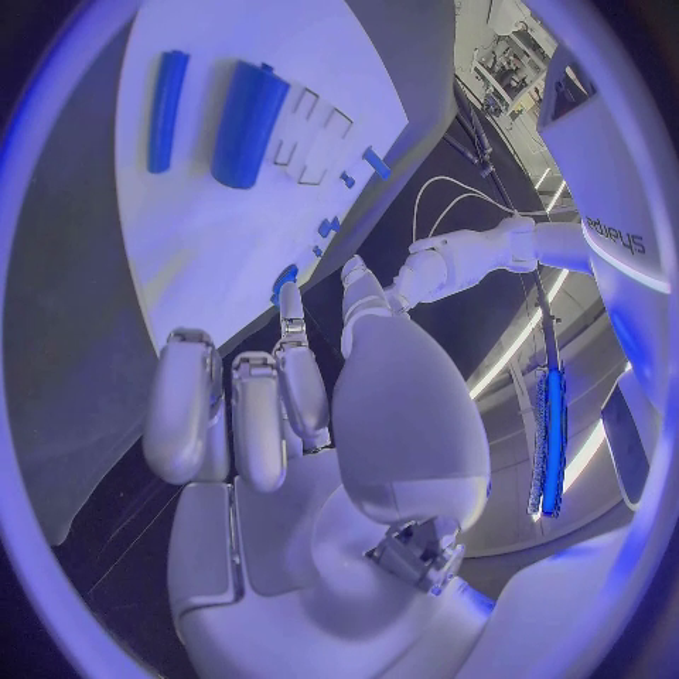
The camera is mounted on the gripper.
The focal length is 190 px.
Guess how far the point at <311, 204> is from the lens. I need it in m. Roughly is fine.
0.24 m.
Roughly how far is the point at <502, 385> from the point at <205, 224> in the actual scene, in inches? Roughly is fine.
Best guess: 131 in.
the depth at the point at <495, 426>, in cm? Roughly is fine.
Estimated at 197 cm.
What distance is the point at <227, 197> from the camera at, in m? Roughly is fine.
That's 0.12 m.
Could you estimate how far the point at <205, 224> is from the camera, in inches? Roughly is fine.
Close to 5 in.
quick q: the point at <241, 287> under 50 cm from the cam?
Yes.
